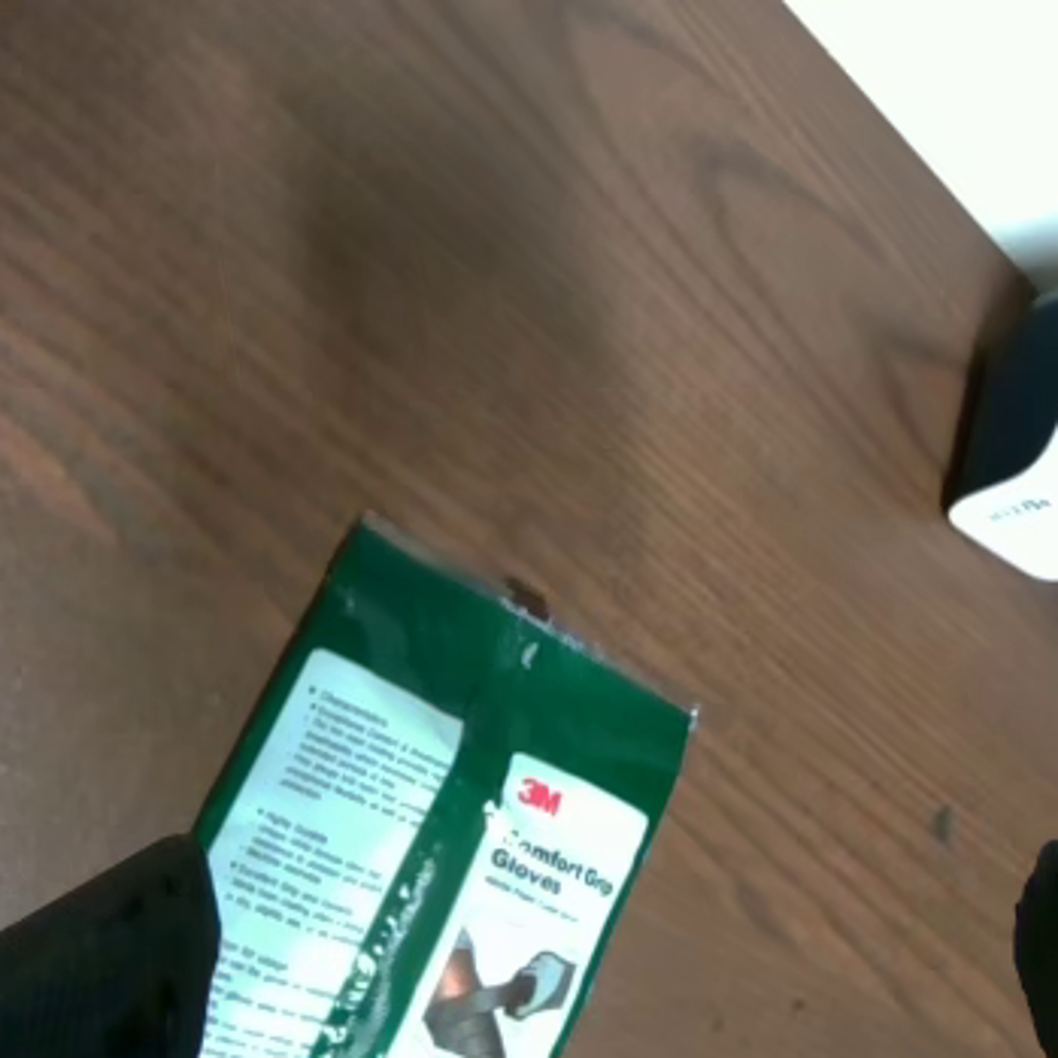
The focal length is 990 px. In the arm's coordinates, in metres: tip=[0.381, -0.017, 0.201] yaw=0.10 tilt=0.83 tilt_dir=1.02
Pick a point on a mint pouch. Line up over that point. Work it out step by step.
Mint pouch: pixel (438, 798)
Going straight down, the gripper lands at: (179, 775)
Error right in the picture ~ 0.069 m
Error up in the picture ~ -0.007 m
Picture right, in the arm's axes = (cos(yaw), sin(yaw)) = (cos(0.10), sin(0.10)) = (0.995, 0.100)
Picture up, in the arm's axes = (-sin(yaw), cos(yaw)) = (-0.100, 0.995)
Move = error right * picture right + error up * picture up = 0.069 * (0.995, 0.100) + (-0.007) * (-0.100, 0.995) = (0.069, 0.000) m
Target = tip + move = (0.381, -0.017) + (0.069, 0.000) = (0.450, -0.017) m
Distance to move = sqrt(0.069**2 + 0.000**2) = 0.069 m
Lined up to begin with (within 0.02 m)? 0.069 >= 0.02, so no
